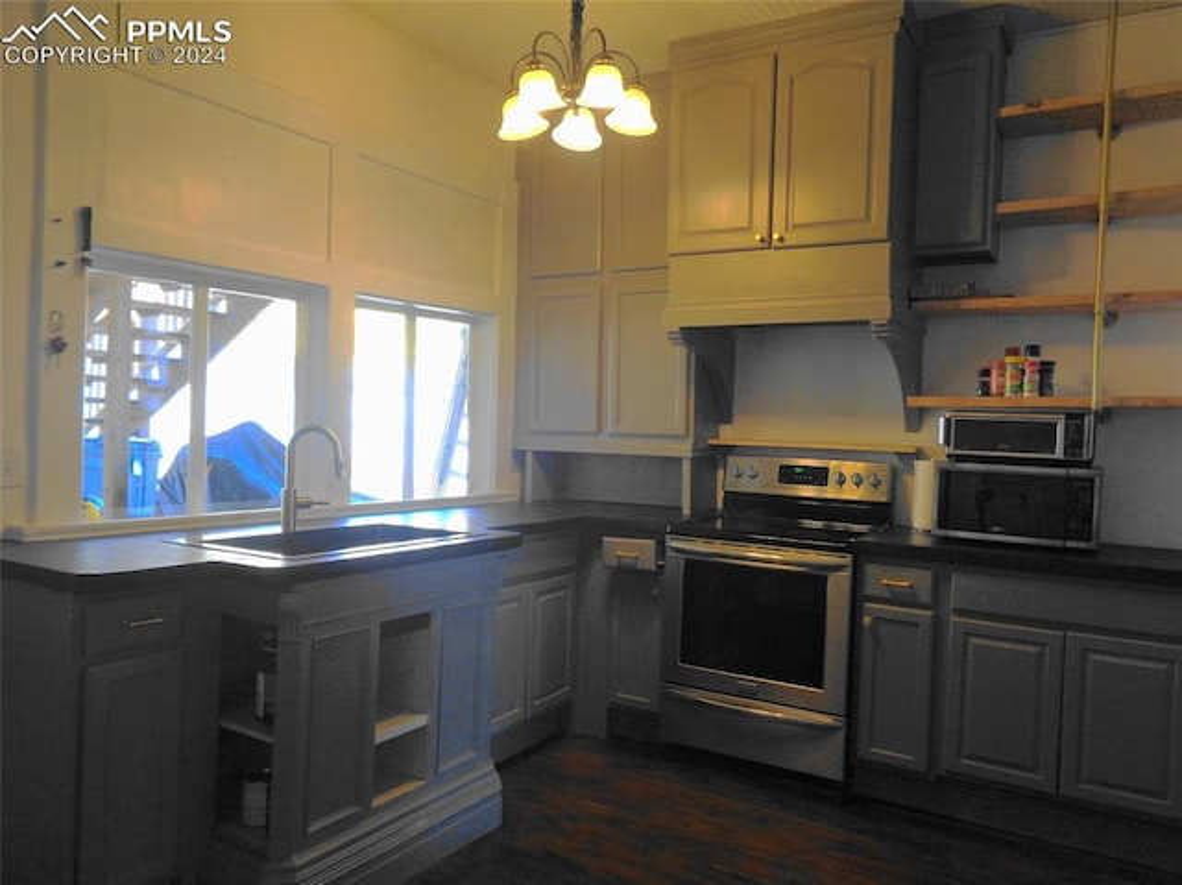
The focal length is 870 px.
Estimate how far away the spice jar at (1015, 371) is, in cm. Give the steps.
Endpoints: (1014, 346), (1014, 396)
Actual size ≈ 16.7 cm
Apparent size = 396 - 346 = 50 px
Depth = focal length · actual size / apparent size = 870 · 16.7 / 50 = 290.6 cm
